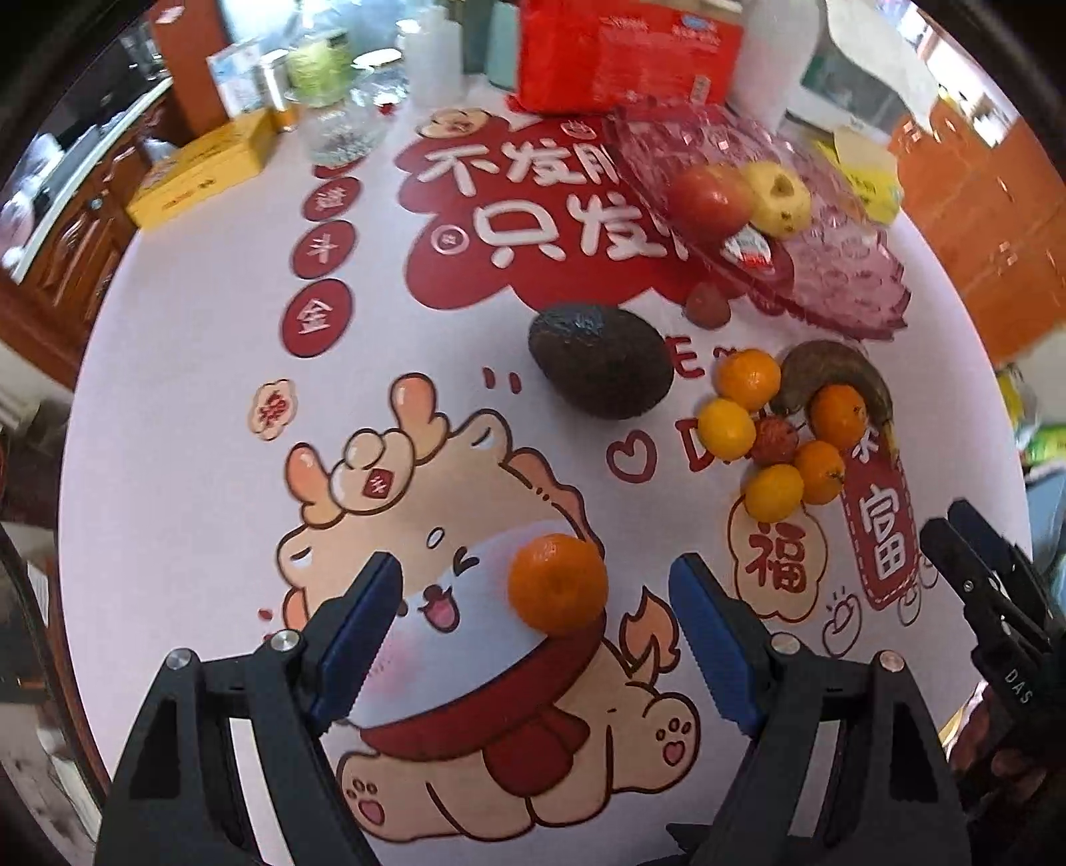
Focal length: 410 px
Query: In a top-to-bottom list of what's in the photo, would the red apple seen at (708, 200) be placed after the dark avocado? Answer in JSON.
Result: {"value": "no"}
Query: If one arm comes in from the left edge of the photo and another from the right, which arm is nearer to the red apple, left or right? Answer in JSON.
Result: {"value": "right"}
Query: Starting from the centre of the picture, which direction leads away from the red apple, left or right? Answer in JSON.
Result: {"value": "left"}
